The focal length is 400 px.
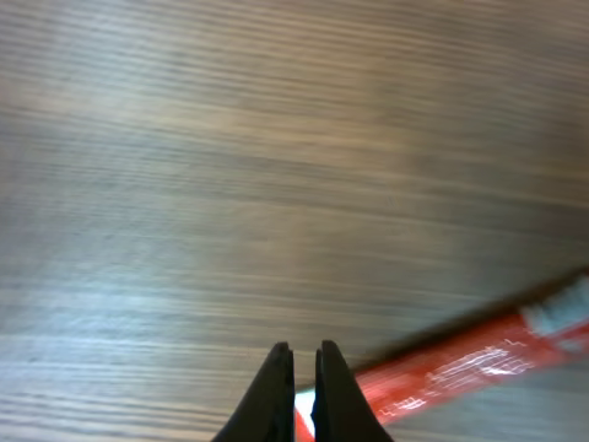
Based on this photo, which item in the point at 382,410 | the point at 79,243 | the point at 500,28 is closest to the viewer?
the point at 500,28

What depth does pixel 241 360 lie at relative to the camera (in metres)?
0.174

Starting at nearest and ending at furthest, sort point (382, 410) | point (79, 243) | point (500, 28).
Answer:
point (500, 28) < point (79, 243) < point (382, 410)

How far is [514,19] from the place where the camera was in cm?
13.2

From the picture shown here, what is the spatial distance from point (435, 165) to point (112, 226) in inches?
4.89

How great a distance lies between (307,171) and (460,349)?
0.105m

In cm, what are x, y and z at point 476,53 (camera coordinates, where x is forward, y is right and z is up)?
(13.6, 6.3, 5.8)

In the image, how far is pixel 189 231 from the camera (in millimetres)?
154

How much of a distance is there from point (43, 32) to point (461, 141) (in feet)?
0.485

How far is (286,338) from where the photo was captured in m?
0.171

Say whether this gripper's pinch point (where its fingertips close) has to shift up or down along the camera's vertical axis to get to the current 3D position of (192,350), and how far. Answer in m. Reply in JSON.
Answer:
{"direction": "down", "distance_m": 0.021}

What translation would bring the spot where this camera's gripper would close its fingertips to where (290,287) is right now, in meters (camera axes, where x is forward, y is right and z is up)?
(0.068, -0.004, 0.007)

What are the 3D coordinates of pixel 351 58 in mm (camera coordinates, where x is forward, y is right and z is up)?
(135, 20, 56)

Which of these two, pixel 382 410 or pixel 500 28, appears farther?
pixel 382 410

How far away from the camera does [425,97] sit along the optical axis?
0.460 feet

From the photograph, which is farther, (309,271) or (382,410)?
(382,410)

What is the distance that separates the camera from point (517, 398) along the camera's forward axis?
18.6 centimetres

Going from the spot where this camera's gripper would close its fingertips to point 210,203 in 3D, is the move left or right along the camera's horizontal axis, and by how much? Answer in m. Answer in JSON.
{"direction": "left", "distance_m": 0.034}

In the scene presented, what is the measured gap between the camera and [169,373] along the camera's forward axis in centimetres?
17.5

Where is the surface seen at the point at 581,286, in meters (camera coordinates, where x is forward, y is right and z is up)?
(0.166, 0.124, -0.028)

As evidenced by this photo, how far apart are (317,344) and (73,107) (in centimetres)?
13.1

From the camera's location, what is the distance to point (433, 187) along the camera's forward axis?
151 millimetres

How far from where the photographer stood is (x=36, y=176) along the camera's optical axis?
0.146 m

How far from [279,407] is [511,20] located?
5.59 inches

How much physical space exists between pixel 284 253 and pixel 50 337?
10.4 centimetres

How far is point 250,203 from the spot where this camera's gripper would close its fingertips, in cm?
7.2

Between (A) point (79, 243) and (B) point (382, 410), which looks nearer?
(A) point (79, 243)
